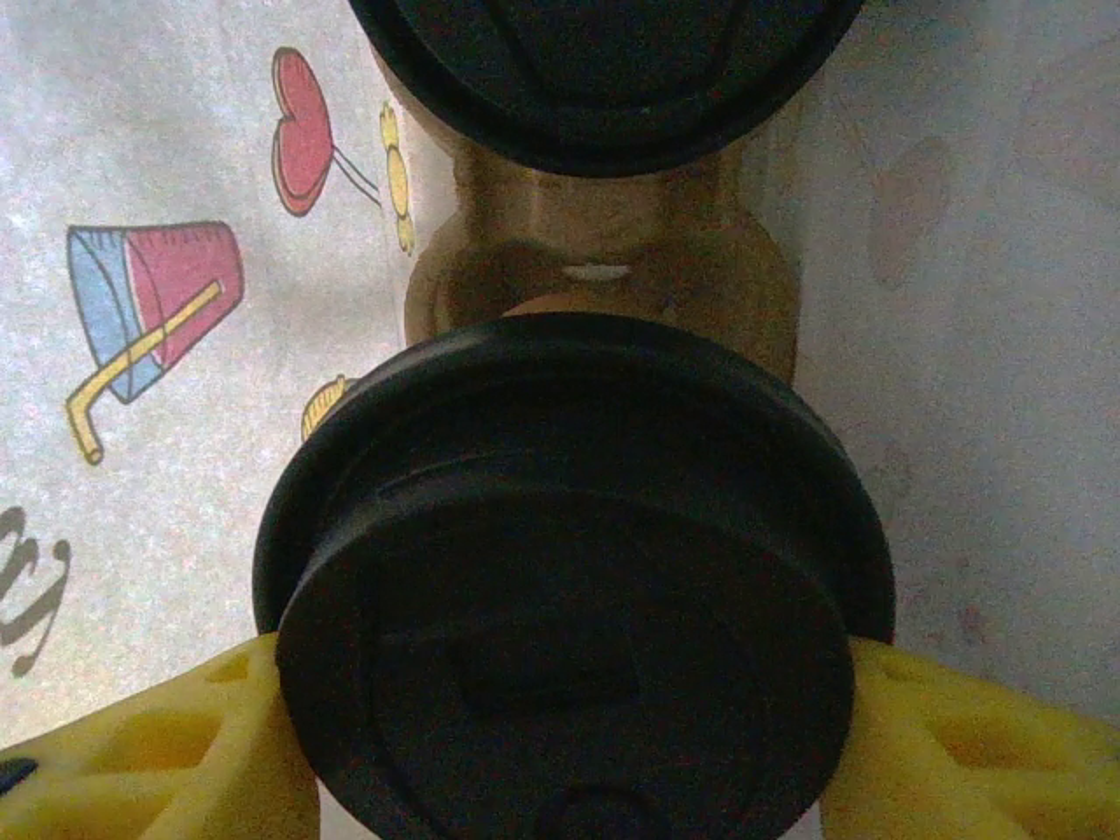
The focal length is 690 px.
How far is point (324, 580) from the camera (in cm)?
7.2
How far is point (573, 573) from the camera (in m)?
0.07
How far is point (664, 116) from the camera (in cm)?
10.5
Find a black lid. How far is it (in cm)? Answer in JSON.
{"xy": [573, 560], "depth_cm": 7.0}
